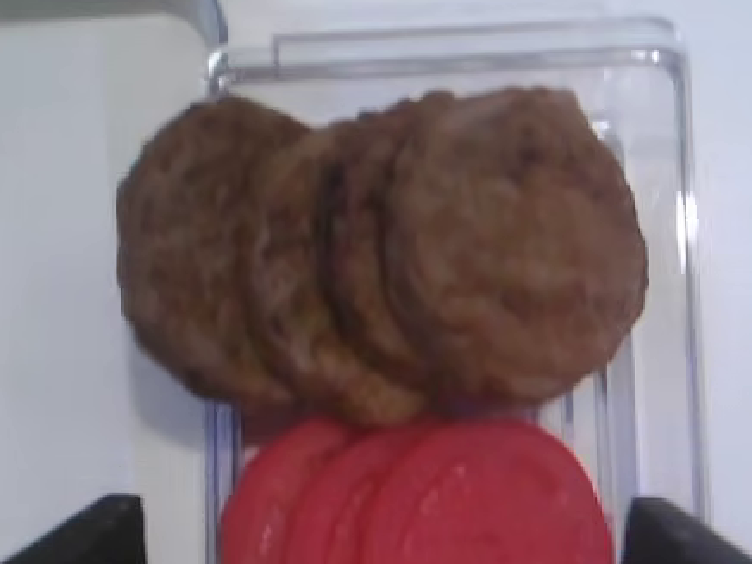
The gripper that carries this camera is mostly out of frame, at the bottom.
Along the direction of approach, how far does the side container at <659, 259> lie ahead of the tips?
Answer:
About 16.0 cm.
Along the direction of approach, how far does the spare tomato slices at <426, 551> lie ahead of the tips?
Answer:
About 9.1 cm.
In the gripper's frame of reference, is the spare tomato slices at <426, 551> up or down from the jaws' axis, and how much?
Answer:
Down 5.7 cm.
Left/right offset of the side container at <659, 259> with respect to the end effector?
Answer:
Right 8.8 cm.
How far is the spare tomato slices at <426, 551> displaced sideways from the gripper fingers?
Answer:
Right 1.2 cm.
